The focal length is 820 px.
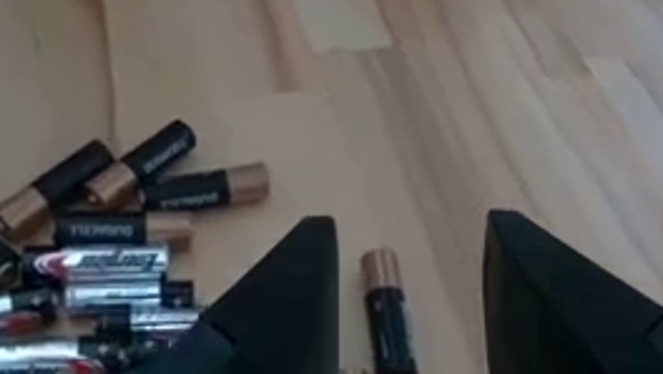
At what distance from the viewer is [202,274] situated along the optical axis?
0.297 meters

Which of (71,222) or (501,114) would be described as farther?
(501,114)

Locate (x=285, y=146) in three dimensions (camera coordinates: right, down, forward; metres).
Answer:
(-0.020, -0.017, 0.343)

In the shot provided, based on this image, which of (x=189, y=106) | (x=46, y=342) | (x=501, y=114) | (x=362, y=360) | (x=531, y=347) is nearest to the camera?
(x=531, y=347)

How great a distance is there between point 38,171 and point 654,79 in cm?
29.4

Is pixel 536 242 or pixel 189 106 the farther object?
pixel 189 106

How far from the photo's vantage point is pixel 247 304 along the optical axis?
0.259ft

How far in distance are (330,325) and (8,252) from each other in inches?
8.73

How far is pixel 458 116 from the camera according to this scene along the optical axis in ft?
1.213

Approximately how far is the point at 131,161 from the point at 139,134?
2.5 centimetres

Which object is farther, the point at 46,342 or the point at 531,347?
the point at 46,342

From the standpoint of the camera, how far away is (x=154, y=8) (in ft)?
1.263

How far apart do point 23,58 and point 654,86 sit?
0.298 meters

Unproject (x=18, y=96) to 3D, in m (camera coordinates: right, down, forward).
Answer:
(-0.130, -0.038, 0.337)

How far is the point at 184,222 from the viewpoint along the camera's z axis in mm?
300

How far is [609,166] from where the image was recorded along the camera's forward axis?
1.195 ft

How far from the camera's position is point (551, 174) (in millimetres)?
355

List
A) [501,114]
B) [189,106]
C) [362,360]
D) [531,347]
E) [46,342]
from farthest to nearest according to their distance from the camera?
[501,114], [189,106], [362,360], [46,342], [531,347]

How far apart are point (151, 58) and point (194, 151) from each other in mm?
58

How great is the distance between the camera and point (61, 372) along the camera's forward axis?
0.260 metres

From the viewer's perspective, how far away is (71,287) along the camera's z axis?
0.910 ft

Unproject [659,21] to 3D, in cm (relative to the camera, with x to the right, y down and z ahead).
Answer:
(17.8, -9.0, 44.2)
